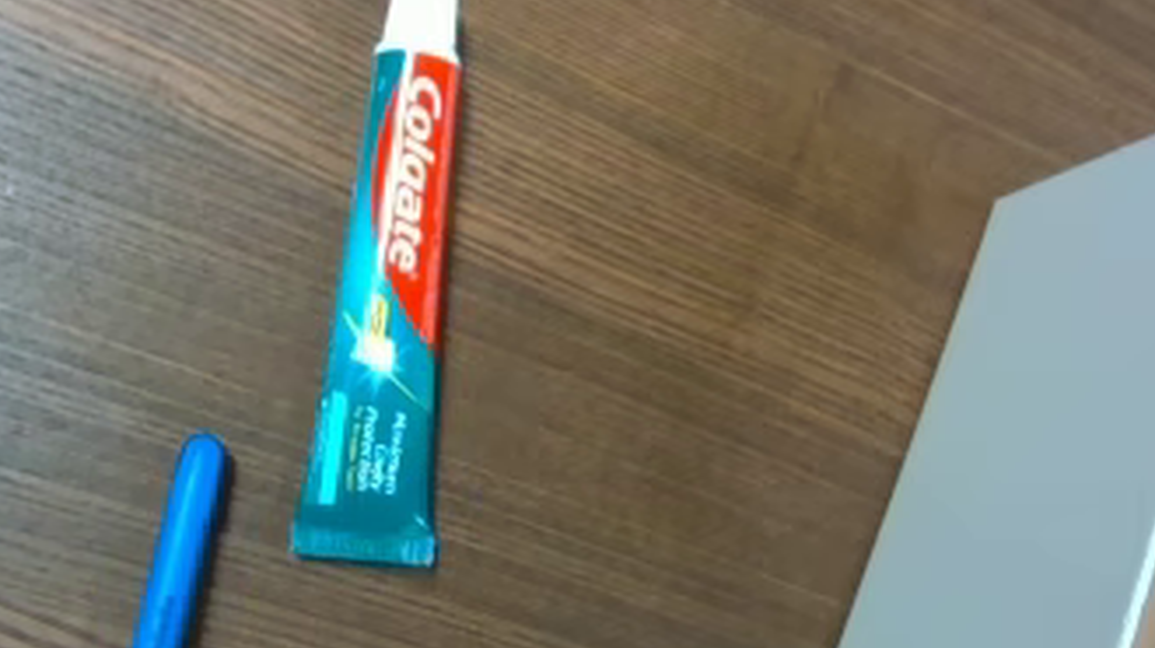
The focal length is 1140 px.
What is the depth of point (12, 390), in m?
0.26
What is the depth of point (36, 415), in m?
0.26
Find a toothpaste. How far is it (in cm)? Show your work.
Position in the image: (365, 523)
Endpoints: (362, 563), (388, 0)
Apparent span = √((388 - 362)² + (563 - 0)²) = 564 px
Physical span ≈ 13.7 cm
Distance = focal length × physical span / apparent span = 1140 × 13.7 / 564 = 27.7 cm
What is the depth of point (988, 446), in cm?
28.5
